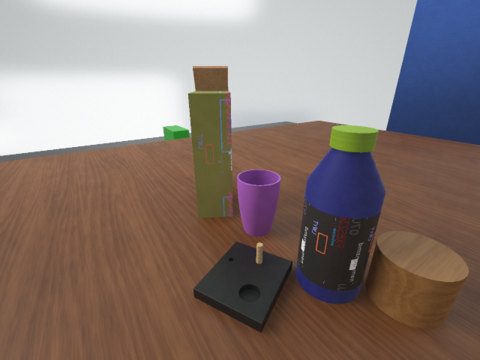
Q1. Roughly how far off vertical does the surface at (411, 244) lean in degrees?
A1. 90°

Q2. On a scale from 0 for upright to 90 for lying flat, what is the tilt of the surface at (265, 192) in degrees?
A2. 1°

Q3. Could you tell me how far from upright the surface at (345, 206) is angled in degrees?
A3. 0°

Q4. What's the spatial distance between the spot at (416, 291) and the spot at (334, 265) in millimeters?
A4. 55 mm

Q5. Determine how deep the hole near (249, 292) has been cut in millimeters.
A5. 6 mm

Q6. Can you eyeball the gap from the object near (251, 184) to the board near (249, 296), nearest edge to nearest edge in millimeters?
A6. 27 mm

